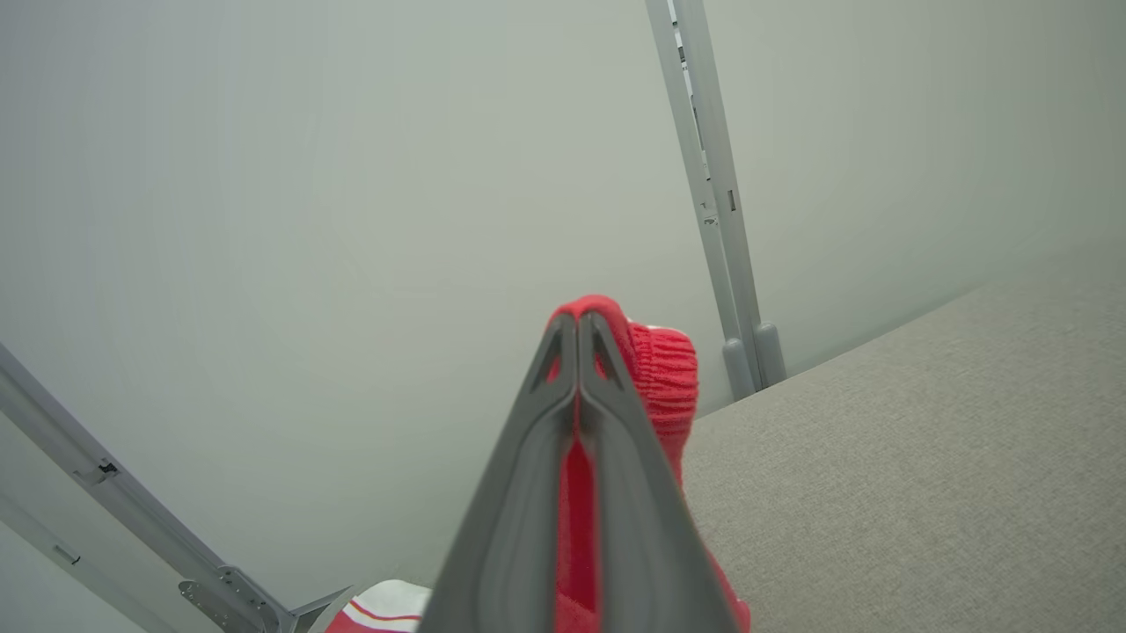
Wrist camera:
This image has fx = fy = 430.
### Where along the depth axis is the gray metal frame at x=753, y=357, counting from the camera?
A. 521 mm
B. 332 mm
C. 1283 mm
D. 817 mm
D. 817 mm

